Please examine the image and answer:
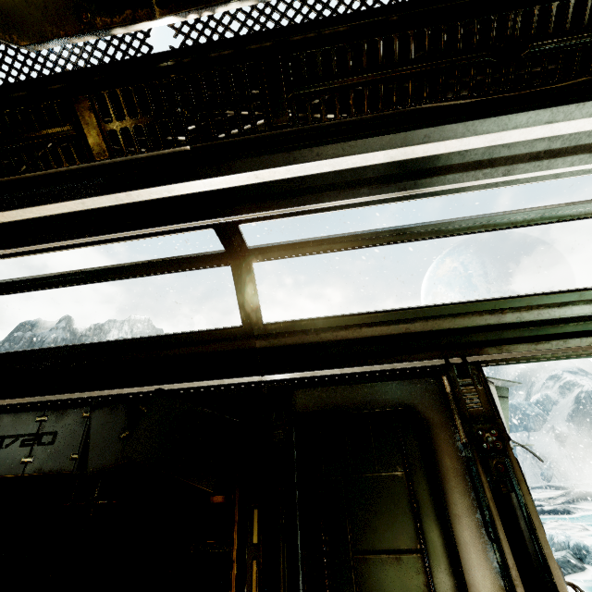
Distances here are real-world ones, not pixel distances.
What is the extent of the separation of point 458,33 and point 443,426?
2.68 metres

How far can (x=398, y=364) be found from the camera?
2.77m

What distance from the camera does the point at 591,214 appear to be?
233 centimetres

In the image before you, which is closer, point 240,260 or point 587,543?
point 240,260

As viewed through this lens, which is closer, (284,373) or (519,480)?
(519,480)

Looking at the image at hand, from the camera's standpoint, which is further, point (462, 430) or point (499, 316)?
point (499, 316)

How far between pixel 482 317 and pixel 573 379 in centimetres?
5942

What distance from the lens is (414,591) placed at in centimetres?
206

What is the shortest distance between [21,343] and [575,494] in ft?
201

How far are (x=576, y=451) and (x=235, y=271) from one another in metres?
49.5

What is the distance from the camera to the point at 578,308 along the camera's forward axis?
2531mm

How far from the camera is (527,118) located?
1679 mm

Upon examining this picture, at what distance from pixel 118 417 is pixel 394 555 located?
2.69 metres

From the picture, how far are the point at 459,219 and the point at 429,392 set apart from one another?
4.96 ft

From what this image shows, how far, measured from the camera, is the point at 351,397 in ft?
8.97

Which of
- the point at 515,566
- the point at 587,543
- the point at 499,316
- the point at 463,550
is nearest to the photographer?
the point at 515,566

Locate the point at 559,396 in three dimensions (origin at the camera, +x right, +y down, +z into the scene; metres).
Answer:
(38.92, 14.84, 43.78)

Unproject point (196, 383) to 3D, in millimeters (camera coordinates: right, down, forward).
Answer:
(-993, 873, 2957)

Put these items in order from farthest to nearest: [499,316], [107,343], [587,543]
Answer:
[587,543] → [107,343] → [499,316]

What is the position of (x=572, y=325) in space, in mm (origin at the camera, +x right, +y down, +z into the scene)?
(2398, 253, 2570)

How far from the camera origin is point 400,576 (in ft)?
6.93

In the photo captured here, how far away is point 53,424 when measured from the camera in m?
3.01

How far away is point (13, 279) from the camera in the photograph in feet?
8.99
